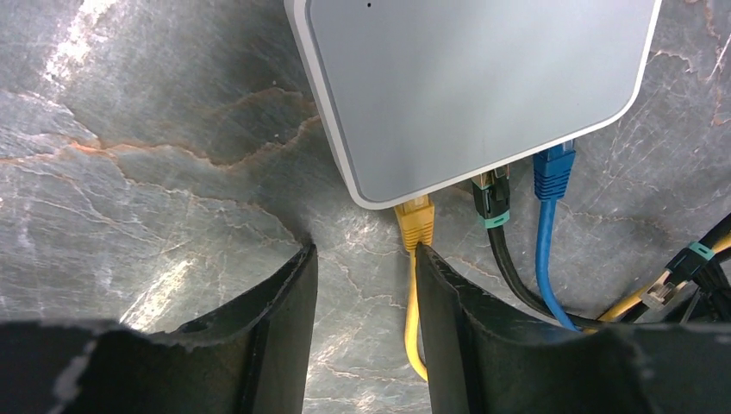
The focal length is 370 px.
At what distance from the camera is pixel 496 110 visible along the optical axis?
0.11 metres

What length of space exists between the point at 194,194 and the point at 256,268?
0.131 ft

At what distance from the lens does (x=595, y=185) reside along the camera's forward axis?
0.594 ft

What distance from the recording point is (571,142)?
138 millimetres

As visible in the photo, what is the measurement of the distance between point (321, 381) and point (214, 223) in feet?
0.40

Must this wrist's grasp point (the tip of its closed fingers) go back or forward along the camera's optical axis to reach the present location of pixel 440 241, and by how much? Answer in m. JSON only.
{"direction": "forward", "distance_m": 0.021}

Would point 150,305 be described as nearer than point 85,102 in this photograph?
No

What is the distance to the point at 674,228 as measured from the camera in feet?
0.75

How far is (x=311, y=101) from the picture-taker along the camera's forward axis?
116 millimetres

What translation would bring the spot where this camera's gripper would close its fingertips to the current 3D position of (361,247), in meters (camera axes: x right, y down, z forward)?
(-0.002, -0.002, 0.009)

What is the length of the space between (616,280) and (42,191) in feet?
0.97

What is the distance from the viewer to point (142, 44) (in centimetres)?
9.5

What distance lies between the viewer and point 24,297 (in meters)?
0.12

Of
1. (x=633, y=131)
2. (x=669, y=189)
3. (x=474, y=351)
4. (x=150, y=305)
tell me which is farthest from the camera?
(x=669, y=189)

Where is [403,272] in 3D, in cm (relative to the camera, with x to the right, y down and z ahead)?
(1.5, 3.0, 17.5)

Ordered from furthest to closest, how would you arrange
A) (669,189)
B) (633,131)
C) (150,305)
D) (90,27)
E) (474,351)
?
(669,189)
(633,131)
(150,305)
(90,27)
(474,351)

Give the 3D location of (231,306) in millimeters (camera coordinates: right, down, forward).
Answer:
(-33, 23, 87)

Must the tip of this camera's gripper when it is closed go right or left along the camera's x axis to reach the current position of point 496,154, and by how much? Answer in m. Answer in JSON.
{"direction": "right", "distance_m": 0.041}

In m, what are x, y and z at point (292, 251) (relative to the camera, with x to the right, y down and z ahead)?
(-0.031, 0.017, 0.148)

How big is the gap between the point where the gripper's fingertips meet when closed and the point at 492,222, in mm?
52

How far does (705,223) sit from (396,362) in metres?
0.21

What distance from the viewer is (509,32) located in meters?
0.09

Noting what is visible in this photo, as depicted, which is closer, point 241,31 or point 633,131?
point 241,31

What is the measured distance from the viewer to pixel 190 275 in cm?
14.0

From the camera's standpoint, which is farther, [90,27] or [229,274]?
[229,274]

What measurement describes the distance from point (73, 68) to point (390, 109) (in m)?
0.08

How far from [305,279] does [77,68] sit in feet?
0.27
